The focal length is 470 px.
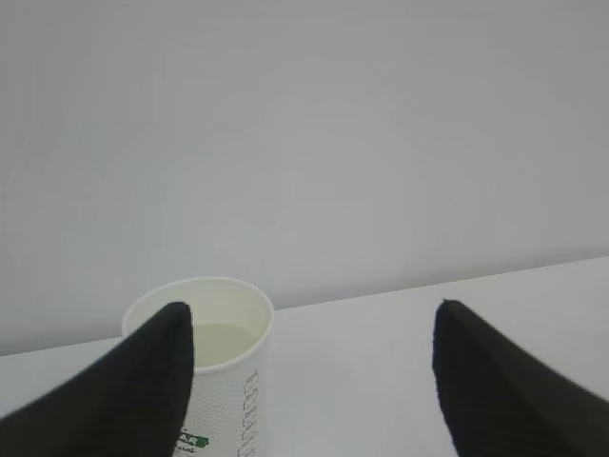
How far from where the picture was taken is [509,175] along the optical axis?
0.493 metres

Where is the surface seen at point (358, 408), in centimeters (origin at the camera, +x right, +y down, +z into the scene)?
(4.0, 14.4, 34.7)

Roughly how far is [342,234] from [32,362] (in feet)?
0.975

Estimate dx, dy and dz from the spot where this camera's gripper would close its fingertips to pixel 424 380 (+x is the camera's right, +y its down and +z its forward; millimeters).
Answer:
(93, 100, 251)

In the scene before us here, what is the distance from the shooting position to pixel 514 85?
444 millimetres

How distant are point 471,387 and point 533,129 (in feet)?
1.445

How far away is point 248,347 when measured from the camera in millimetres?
293

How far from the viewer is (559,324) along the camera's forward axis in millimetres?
432

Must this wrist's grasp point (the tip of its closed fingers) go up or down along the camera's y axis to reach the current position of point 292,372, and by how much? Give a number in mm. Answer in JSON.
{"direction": "down", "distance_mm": 98}

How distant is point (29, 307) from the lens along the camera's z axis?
1.385 ft

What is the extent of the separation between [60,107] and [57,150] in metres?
0.035

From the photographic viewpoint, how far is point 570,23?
429 millimetres

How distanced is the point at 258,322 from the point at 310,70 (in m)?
0.213

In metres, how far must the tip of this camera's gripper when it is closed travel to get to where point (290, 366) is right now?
0.286

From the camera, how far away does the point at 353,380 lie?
373 millimetres

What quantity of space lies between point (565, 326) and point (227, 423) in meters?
0.328

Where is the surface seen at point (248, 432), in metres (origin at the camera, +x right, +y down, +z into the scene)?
(-0.033, 0.129, 0.277)

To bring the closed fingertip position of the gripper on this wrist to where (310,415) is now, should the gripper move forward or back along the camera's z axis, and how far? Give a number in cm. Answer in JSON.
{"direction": "forward", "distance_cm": 22.2}

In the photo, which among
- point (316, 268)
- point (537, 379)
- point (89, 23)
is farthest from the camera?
point (316, 268)

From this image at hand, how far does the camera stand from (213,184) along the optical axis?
0.413 m

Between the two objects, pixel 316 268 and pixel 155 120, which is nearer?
pixel 155 120

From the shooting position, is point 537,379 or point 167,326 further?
point 167,326

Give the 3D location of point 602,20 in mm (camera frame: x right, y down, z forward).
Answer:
(276, -178, 436)

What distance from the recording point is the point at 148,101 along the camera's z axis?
36.8 centimetres

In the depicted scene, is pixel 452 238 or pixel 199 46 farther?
pixel 452 238

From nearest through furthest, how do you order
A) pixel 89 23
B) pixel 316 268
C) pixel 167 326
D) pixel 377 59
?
pixel 167 326 → pixel 89 23 → pixel 377 59 → pixel 316 268

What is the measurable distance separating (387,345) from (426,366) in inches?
1.49
